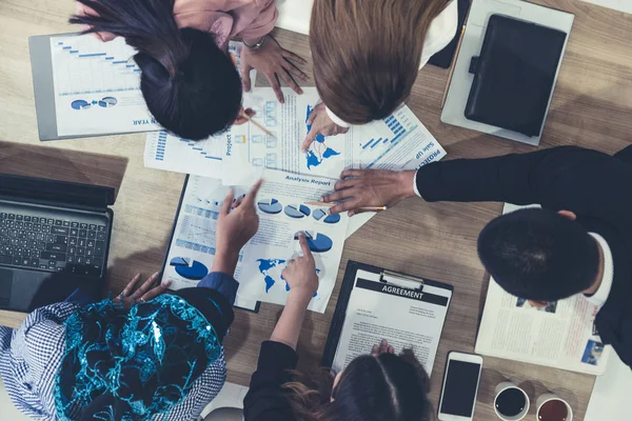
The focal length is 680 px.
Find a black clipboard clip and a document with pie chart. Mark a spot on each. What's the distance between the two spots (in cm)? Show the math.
Black clipboard clip: pixel (400, 279), depth: about 149.2 cm
Document with pie chart: pixel (283, 238), depth: about 148.7 cm
Gap in the image plane: about 27.2 cm
Depth gap = 149.2 - 148.7 = 0.5 cm
Total distance = sqrt(gap in the image plane^2 + depth gap^2) = sqrt(27.2^2 + 0.5^2) = 27.2 cm
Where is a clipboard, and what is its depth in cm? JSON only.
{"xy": [172, 240], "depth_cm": 147.5}
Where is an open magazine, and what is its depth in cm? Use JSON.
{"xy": [541, 332], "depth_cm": 149.1}
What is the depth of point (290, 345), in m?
1.458
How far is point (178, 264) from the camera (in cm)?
148.4
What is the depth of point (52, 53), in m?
1.454
